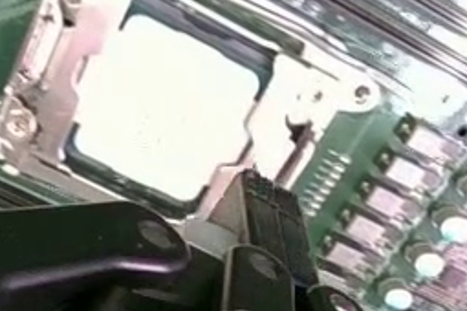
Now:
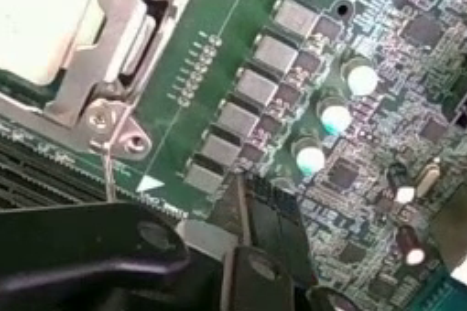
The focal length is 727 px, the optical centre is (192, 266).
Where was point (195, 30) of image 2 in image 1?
[326, 149]
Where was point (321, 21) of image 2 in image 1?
[443, 141]
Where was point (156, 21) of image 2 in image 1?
[296, 143]
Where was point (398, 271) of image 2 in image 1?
out of view
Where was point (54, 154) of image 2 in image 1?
hidden
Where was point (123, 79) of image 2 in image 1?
hidden
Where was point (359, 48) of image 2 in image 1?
out of view
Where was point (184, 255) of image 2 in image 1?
on the gripper
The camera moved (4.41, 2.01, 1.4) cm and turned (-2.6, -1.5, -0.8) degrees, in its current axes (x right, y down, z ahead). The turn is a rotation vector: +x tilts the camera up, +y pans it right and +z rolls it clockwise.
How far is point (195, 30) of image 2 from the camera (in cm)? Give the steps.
Same point in image 1: (326, 149)
Lens distortion: small
Corrected for the turn = (326, 149) rotated by (2.6, 1.5, 0.8) degrees = (349, 116)
Disparity in x = 349 − 195 = 154 px
Pixels from centre = 349 − 192 = 157 px
Depth = (focal length × move right − pixels from centre × move ahead) ÷ disparity = (727 × 4.41 − 157 × 1.4) ÷ 154 = (3206.07 − 219.8) ÷ 154 = 2986.27 ÷ 154 = 19.4 cm
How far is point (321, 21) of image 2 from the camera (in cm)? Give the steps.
Same point in image 1: (443, 141)
Lens distortion: small
Corrected for the turn = (443, 141) rotated by (2.6, 1.5, 0.8) degrees = (469, 109)
Disparity in x = 469 − 321 = 148 px
Pixels from centre = 469 − 192 = 277 px
Depth = (focal length × move right − pixels from centre × move ahead) ÷ disparity = (727 × 4.41 − 277 × 1.4) ÷ 148 = (3206.07 − 387.8) ÷ 148 = 2818.27 ÷ 148 = 19.0 cm
